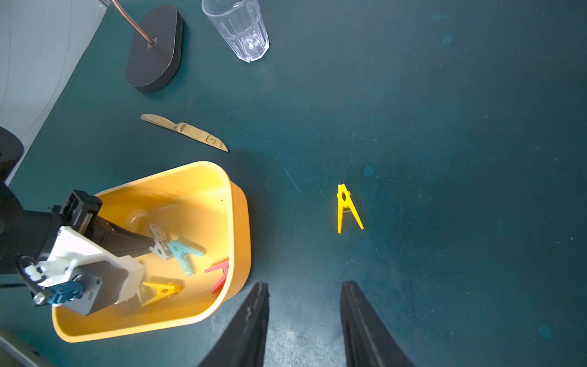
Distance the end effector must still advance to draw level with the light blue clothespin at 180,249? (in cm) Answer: 15.8 cm.
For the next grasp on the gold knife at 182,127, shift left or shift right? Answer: Left.
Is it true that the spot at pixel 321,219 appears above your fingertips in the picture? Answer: Yes.
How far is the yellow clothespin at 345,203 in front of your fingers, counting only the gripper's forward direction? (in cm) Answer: 15.8 cm.
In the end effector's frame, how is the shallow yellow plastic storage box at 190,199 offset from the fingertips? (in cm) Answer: Left 17.1 cm; down 8.0 cm; forward 21.2 cm.
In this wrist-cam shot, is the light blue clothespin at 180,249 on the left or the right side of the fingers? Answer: Left.
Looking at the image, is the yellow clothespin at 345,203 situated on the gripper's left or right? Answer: Right.
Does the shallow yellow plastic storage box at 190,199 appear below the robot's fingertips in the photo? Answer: No.
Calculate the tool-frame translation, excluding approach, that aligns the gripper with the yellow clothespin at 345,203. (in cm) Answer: Right 5.6 cm; down 5.1 cm.
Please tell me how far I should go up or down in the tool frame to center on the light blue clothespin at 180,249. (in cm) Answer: Down 12.3 cm.
